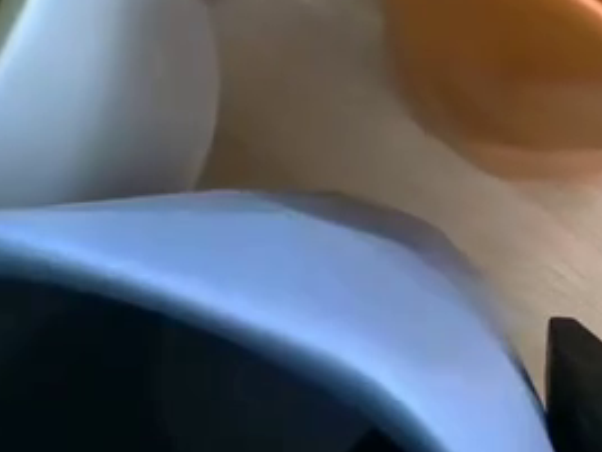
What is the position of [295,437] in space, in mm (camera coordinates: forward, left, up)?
(136, 1, -39)

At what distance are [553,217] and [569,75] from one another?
0.087m

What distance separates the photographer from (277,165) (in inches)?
6.41

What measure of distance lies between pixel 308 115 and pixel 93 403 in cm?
7.5

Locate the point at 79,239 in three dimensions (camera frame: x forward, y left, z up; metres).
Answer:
(0.059, 0.016, -0.001)

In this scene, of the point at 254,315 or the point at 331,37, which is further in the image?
the point at 331,37

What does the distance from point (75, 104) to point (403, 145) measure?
0.293 feet

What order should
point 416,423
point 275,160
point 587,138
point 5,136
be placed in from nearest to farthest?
point 416,423 < point 5,136 < point 587,138 < point 275,160

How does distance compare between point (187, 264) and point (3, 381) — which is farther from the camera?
point (3, 381)

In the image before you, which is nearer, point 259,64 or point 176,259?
point 176,259

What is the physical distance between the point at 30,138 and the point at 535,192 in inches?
4.41

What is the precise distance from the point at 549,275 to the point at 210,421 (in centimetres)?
7.9

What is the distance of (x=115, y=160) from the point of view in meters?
0.101

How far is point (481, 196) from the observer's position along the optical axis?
0.160 meters

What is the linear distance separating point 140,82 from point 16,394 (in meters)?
0.047

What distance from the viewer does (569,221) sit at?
15.9cm

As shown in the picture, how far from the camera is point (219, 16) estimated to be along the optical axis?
0.550 feet

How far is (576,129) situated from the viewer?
0.097 meters

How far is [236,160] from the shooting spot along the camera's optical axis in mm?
163

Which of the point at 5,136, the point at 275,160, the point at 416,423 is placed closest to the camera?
the point at 416,423

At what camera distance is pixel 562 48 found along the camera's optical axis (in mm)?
73

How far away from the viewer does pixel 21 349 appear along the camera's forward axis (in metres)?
0.107

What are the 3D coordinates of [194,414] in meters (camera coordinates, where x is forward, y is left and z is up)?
(0.139, 0.019, -0.035)
